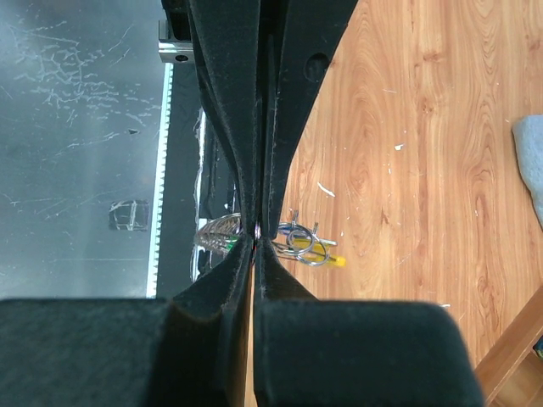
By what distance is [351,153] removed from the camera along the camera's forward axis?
51.8cm

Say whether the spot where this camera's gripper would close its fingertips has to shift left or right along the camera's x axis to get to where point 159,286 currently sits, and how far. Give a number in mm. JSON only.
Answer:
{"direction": "left", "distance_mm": 154}

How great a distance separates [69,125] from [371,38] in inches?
19.70

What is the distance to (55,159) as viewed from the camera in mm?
493

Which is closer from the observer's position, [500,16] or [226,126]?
[226,126]

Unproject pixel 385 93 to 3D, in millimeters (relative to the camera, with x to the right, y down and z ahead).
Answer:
(189, -175, 532)

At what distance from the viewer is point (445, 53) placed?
1.790 feet

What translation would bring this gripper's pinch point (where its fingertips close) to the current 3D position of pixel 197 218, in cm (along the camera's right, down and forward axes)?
(-10.0, 0.6, 34.3)

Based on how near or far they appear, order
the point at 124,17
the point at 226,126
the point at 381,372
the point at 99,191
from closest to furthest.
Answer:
1. the point at 381,372
2. the point at 226,126
3. the point at 99,191
4. the point at 124,17

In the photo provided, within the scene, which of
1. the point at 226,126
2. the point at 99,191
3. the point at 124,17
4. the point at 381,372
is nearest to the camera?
the point at 381,372

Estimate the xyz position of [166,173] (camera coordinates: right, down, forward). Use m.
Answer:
(-0.155, -0.042, 0.499)

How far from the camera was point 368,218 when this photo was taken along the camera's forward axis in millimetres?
507

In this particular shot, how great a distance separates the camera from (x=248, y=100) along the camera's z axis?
11.1cm

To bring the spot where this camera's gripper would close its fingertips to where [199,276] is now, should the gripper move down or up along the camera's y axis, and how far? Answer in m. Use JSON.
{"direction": "down", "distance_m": 0.091}

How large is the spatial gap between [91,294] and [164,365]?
0.52 m

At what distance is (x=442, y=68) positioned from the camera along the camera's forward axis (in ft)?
1.78

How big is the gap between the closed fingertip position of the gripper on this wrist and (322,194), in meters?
0.37

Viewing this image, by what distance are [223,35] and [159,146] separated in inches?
17.23

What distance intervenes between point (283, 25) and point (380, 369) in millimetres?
94

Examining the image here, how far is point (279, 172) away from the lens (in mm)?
131

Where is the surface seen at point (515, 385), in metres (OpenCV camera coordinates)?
(0.365, 0.273, 0.485)

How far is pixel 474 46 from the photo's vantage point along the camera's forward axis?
0.55 m

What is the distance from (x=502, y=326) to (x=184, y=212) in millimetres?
513

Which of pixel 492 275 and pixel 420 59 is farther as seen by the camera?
pixel 420 59

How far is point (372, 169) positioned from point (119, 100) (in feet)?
1.34

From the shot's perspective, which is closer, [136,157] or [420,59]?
[136,157]

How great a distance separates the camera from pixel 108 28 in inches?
20.51
